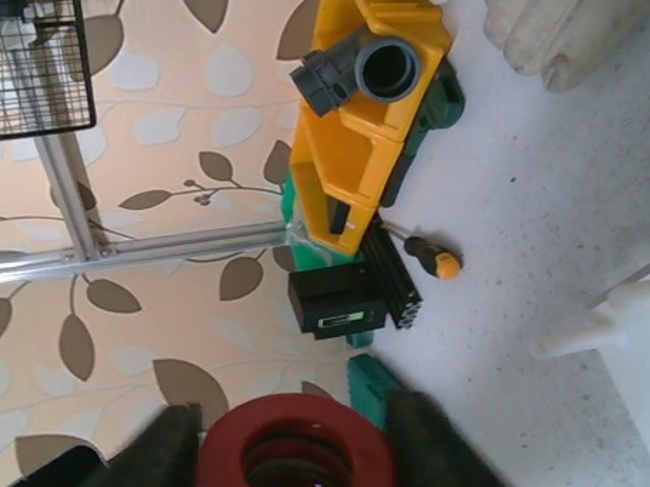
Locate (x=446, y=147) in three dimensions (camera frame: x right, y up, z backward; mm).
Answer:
(120, 95, -560)

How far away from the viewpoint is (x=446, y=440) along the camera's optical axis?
0.07m

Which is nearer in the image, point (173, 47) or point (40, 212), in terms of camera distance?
point (173, 47)

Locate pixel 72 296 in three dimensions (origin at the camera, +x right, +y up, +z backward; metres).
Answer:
(-0.421, -0.088, -0.891)

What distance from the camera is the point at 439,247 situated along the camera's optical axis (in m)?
0.58

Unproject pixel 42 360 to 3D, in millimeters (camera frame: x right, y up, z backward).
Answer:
(-443, -184, -834)

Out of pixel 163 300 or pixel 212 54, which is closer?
pixel 212 54

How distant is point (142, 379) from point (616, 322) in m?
0.69

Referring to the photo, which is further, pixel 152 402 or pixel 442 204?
pixel 152 402

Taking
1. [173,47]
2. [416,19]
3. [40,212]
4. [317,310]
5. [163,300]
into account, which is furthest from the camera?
[163,300]

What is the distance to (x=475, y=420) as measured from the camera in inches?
22.94

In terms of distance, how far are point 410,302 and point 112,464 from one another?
1.992 ft

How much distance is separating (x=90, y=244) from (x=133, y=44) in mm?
389

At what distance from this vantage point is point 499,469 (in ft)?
1.81

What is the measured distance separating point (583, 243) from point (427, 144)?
22.7 cm

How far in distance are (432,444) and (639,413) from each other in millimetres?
368

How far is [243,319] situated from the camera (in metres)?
0.91

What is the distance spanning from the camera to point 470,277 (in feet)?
1.81

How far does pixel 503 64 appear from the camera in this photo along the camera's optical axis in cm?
45.9

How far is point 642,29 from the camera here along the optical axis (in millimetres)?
336

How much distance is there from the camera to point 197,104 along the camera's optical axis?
699mm

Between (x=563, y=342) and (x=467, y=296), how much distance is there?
0.21 m

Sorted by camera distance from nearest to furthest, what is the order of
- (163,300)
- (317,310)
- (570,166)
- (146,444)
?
1. (146,444)
2. (570,166)
3. (317,310)
4. (163,300)
